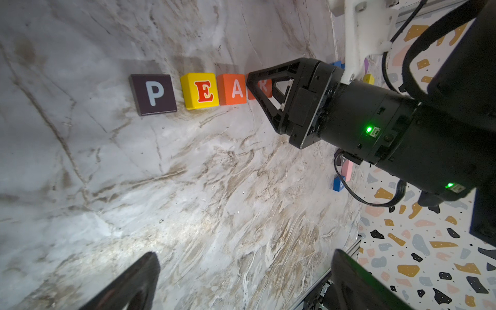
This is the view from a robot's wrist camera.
Could you tell me whether the block at column 199, row 84 would fit into a gap 75 mm wide? (Y/N)
Answer: Y.
How far into the scene is the block at column 199, row 84, counting from the camera (mm)? Just the number.
Answer: 160
